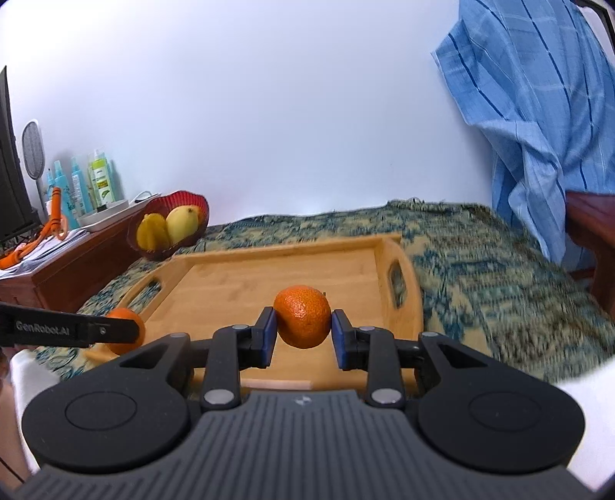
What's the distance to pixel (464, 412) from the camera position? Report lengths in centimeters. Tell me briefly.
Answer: Along the camera's viewing axis, pixel (464, 412) is 4.6 centimeters out.
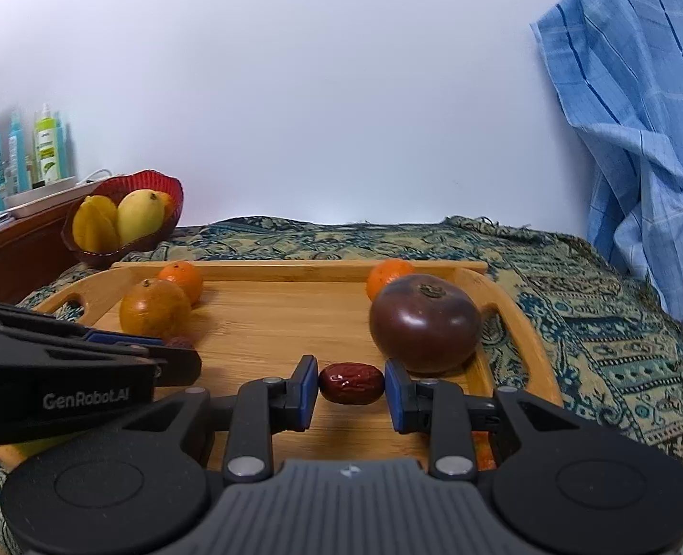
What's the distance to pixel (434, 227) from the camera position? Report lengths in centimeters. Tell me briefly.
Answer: Along the camera's viewing axis, pixel (434, 227) is 52.8 centimeters out.
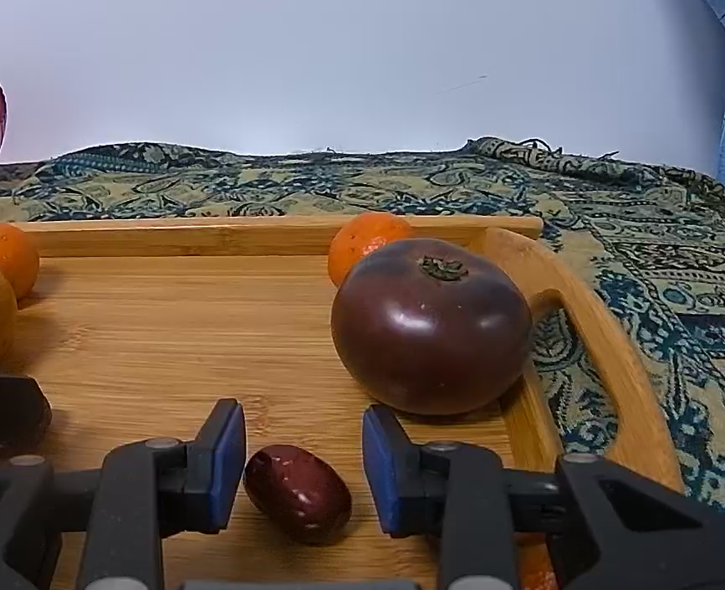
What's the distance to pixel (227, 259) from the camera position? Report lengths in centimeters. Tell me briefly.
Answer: Along the camera's viewing axis, pixel (227, 259) is 29.5 centimeters out.
